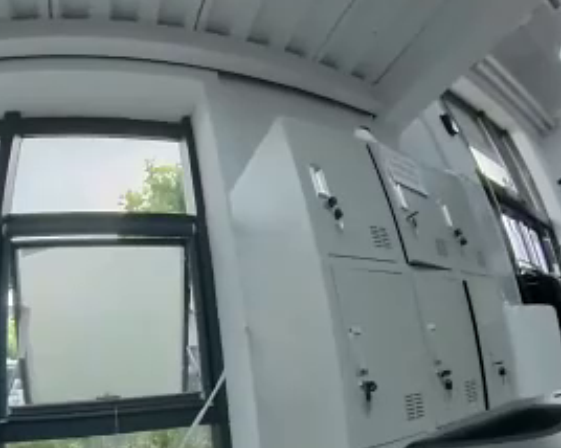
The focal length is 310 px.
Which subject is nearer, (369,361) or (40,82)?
(369,361)

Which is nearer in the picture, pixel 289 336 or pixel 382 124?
pixel 289 336

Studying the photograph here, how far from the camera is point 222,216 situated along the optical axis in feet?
4.283

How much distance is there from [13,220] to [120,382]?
84.8 centimetres

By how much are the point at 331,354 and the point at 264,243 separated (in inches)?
16.69

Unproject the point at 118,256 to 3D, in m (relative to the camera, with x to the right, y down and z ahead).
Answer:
(-0.717, 0.114, 1.312)

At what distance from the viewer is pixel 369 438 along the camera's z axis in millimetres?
597

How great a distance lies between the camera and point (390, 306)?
0.809 m

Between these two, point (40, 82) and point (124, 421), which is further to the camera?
point (40, 82)

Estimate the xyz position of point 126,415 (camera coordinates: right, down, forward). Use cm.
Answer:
(-53.5, 67.7, 89.8)

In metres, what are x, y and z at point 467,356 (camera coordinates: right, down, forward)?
(0.593, 0.351, 0.908)

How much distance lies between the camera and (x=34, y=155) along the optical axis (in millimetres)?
1336

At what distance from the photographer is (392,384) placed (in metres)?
0.698

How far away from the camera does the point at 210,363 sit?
1155 mm

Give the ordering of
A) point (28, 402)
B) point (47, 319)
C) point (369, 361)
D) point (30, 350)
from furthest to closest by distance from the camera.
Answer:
point (47, 319), point (30, 350), point (28, 402), point (369, 361)

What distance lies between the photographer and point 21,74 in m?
1.194

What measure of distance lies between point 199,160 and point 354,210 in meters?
0.956

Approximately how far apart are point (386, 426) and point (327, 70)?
201.6 centimetres

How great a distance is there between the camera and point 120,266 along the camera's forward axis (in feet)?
4.252

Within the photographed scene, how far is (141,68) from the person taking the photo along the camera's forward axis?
1.497 m

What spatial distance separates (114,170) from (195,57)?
712mm

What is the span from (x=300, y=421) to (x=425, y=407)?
0.327 metres

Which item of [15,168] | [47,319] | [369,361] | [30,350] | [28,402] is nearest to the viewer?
[369,361]
